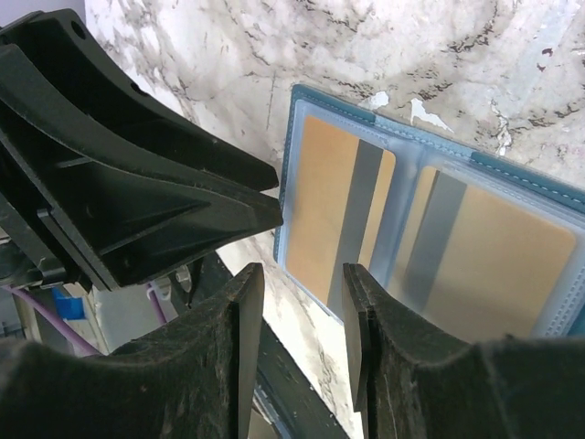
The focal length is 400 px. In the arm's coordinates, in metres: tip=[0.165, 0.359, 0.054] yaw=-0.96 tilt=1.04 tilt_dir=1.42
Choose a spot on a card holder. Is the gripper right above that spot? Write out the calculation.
Card holder: at (508, 253)
Spot straight below the gripper: (366, 252)
Offset right in the image ≈ 0.059 m
Offset up in the image ≈ 0.013 m
Image right, in the arm's axes = (cos(yaw), sin(yaw)) = (cos(-0.96), sin(-0.96)) = (0.574, -0.819)
Image up, in the arm's axes = (-sin(yaw), cos(yaw)) = (0.819, 0.574)
Move = offset right × image right + offset up × image up = 0.059 × (0.574, -0.819) + 0.013 × (0.819, 0.574) = (0.045, -0.041) m
Goal = tip + move = (0.165, 0.359) + (0.045, -0.041) = (0.210, 0.318) m
Length of the move = √(0.045² + (-0.041)²) = 0.061 m
Lined up (within 0.02 m)? 0.061 ≥ 0.02, so no
